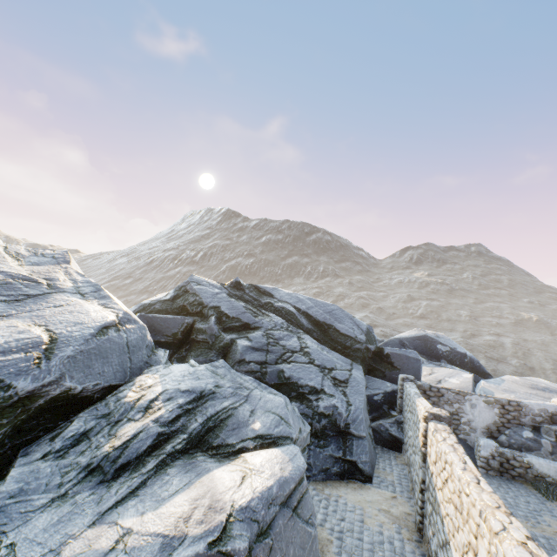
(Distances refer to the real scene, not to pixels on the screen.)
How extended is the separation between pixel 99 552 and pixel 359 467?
8430 millimetres

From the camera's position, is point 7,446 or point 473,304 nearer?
point 7,446

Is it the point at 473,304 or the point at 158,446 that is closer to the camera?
the point at 158,446

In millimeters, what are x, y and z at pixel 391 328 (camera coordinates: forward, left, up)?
(48469, -19615, -8709)

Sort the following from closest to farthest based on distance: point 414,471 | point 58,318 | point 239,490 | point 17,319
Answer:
point 239,490
point 17,319
point 58,318
point 414,471

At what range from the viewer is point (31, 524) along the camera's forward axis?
4609 millimetres

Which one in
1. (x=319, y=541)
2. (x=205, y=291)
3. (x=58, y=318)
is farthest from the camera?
(x=205, y=291)

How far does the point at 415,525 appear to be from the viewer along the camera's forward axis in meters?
7.83

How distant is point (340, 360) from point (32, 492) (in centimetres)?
1126

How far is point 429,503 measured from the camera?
701 centimetres

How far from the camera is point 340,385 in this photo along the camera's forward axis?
11859 mm

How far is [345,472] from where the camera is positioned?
9859 mm

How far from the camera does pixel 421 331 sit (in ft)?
76.3

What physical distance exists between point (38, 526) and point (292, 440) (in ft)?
16.1

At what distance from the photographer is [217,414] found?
7359mm

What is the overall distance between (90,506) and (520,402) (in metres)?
16.0

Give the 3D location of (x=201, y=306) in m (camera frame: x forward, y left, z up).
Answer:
(14.76, 4.08, -1.50)

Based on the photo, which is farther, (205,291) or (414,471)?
(205,291)

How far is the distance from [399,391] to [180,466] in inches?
441

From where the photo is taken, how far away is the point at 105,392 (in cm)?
765

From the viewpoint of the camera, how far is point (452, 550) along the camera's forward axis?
17.4 ft

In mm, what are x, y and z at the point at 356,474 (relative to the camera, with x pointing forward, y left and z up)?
(9859, -2758, -6948)

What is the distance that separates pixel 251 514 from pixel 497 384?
1890 cm
